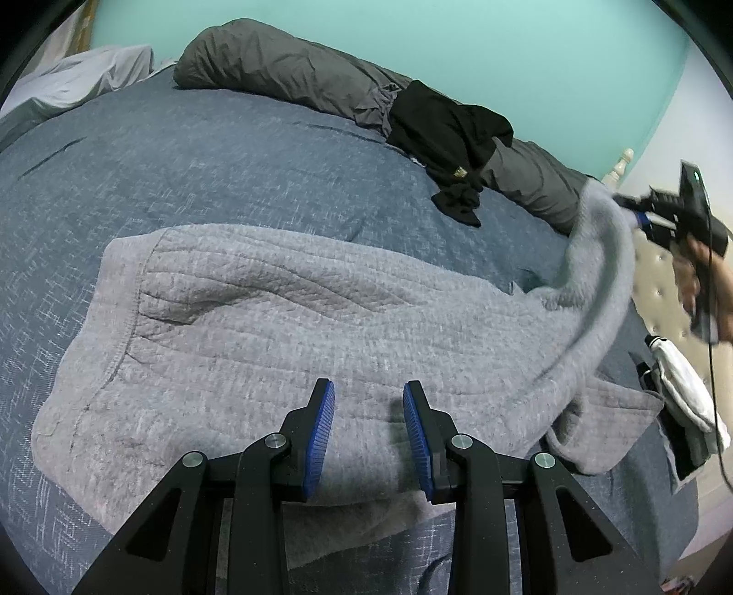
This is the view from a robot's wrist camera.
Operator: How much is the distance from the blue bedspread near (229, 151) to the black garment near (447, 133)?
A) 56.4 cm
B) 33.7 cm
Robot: A
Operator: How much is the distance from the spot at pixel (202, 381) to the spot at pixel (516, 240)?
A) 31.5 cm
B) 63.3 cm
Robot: B
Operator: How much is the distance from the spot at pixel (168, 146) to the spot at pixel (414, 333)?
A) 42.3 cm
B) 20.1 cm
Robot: A
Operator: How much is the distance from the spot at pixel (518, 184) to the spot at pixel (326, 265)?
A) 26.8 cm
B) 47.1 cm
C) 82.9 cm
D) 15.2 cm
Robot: C
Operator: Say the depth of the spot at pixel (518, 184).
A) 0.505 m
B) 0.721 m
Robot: B
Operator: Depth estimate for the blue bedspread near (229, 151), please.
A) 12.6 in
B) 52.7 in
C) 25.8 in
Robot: A
